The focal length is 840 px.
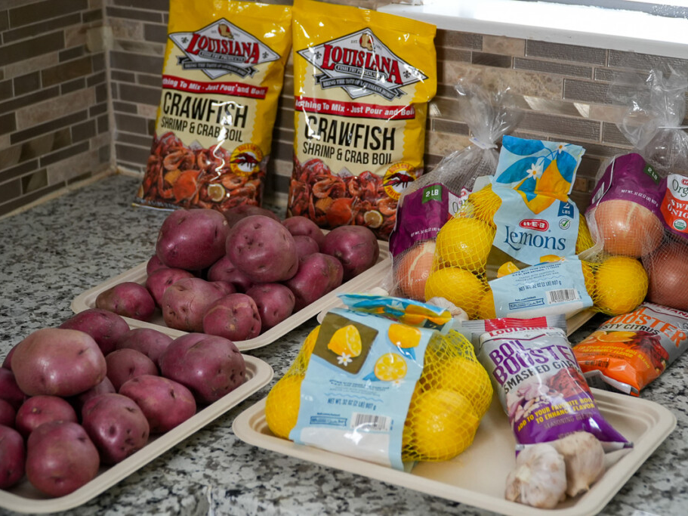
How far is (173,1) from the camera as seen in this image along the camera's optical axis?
5.24 feet

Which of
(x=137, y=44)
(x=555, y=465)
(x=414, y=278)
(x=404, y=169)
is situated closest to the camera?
(x=555, y=465)

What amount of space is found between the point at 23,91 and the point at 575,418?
4.00ft

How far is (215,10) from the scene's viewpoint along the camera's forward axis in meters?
1.56

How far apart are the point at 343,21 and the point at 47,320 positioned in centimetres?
69

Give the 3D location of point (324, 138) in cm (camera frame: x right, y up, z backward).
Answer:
(-4, 21, -150)

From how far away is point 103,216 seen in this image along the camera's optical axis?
64.9 inches

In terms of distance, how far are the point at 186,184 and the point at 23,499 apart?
882mm

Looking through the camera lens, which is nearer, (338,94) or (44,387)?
(44,387)

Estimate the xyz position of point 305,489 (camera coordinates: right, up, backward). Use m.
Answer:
(-0.04, -0.24, -0.87)

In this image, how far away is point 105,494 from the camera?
864mm

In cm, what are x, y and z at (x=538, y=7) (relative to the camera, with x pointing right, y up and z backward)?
(34, 44, -147)

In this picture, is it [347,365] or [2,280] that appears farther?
[2,280]

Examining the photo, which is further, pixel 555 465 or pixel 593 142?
pixel 593 142

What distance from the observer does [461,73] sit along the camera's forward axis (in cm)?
143

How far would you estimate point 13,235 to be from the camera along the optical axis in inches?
61.1

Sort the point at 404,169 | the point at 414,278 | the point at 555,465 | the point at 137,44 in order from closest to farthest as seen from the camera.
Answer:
the point at 555,465 → the point at 414,278 → the point at 404,169 → the point at 137,44

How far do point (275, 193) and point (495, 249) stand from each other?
0.64 meters

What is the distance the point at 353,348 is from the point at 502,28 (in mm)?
704

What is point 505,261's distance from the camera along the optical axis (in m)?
1.20

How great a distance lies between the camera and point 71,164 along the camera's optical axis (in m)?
1.76

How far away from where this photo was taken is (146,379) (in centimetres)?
94

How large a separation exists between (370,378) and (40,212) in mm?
1015
